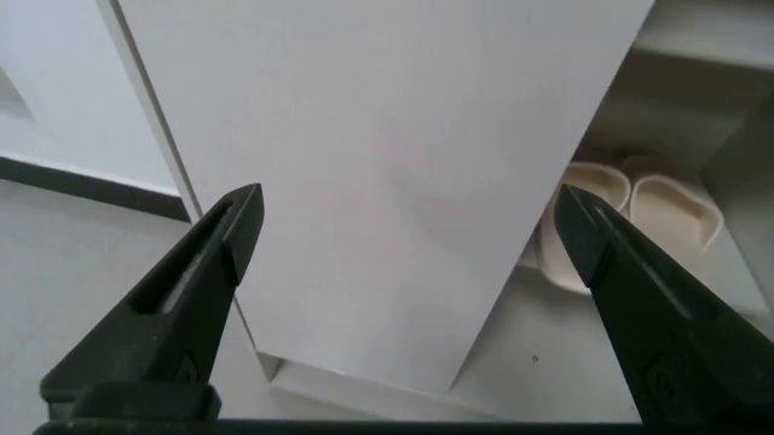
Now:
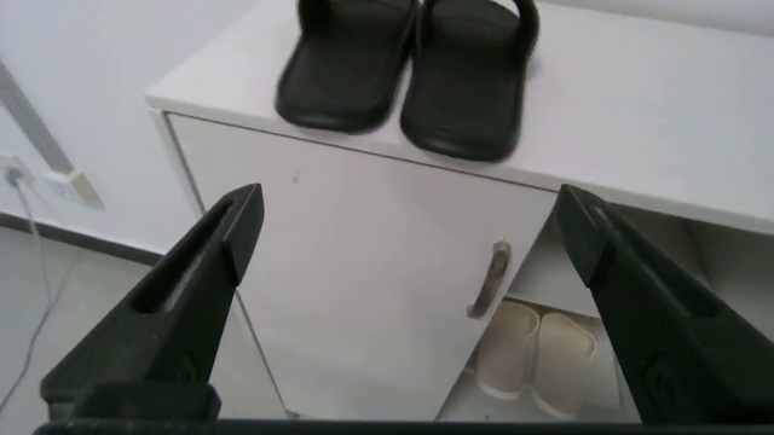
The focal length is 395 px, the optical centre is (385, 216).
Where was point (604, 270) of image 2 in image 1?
on the gripper
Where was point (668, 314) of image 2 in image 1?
on the gripper
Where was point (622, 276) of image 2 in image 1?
on the gripper
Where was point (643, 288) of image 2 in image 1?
on the gripper
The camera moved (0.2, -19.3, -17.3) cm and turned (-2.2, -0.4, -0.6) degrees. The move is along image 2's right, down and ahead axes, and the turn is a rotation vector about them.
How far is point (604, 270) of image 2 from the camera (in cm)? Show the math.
Same point in image 1: it moves with the camera, so can't triangulate
Depth ≈ 10.4 cm
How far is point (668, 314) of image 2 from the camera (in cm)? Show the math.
Same point in image 1: it moves with the camera, so can't triangulate
Depth ≈ 8.0 cm
